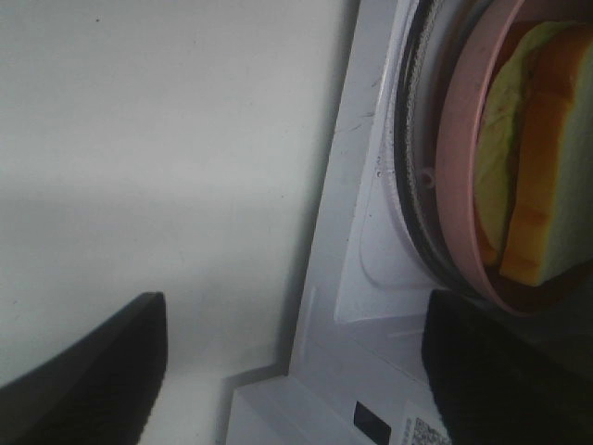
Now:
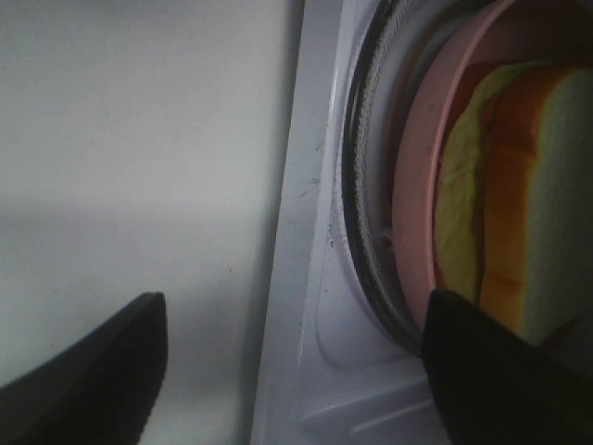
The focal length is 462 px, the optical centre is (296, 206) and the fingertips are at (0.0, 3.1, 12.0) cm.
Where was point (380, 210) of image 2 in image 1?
[423, 150]
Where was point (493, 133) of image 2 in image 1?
[534, 80]
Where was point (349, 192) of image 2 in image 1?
[400, 126]
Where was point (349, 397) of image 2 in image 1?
[383, 312]
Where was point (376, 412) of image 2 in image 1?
[408, 326]
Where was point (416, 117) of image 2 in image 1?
[467, 59]
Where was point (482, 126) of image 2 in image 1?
[524, 74]
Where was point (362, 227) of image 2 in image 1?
[408, 160]
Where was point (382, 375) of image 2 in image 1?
[412, 298]
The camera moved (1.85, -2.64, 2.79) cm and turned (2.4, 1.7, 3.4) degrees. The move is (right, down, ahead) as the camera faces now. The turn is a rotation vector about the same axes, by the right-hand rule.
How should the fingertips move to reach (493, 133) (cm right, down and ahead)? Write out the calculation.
Match in image 1: (534, 80)
Lens distortion: small
Without the rotation = (534, 80) rotated by (-2.4, -1.7, -3.4) degrees = (507, 89)
Shift in y = 89 − 133 = -44 px
Pixels from centre = 89 − 206 = -117 px
Depth = (focal length × move down − pixels from centre × move ahead) / shift = (462 × (-2.64) − (-117) × 2.79) / (-44) = (-1219.68 − (-326.43)) / (-44) = -893.25 / (-44) = 20.3 cm
Right of the camera = (x − centre x) × depth / focal length = (493 − 296) × 20.3 / 462 = 8.7 cm
Down from the camera = (y − centre y) × depth / focal length = (133 − 206) × 20.3 / 462 = -3.2 cm
From the fingertips = (right, down, depth) − fingertips = (8.7, -3.2, 20.3) − (0.0, 3.1, 12.0) = (8.7, -6.3, 8.3) cm
Is that point where the fingertips would close? no
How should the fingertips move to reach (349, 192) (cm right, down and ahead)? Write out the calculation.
Match in image 1: (400, 126)
Lens distortion: small
Without the rotation = (400, 126) rotated by (-2.4, -1.7, -3.4) degrees = (381, 141)
Shift in y = 141 − 192 = -51 px
Pixels from centre = 141 − 206 = -65 px
Depth = (focal length × move down − pixels from centre × move ahead) / shift = (462 × (-2.64) − (-65) × 2.79) / (-51) = (-1219.68 − (-181.35)) / (-51) = -1038.33 / (-51) = 20.4 cm
Right of the camera = (x − centre x) × depth / focal length = (349 − 296) × 20.4 / 462 = 2.3 cm
Down from the camera = (y − centre y) × depth / focal length = (192 − 206) × 20.4 / 462 = -0.6 cm
From the fingertips = (right, down, depth) − fingertips = (2.3, -0.6, 20.4) − (0.0, 3.1, 12.0) = (2.3, -3.7, 8.4) cm
Is that point where the fingertips would close? no
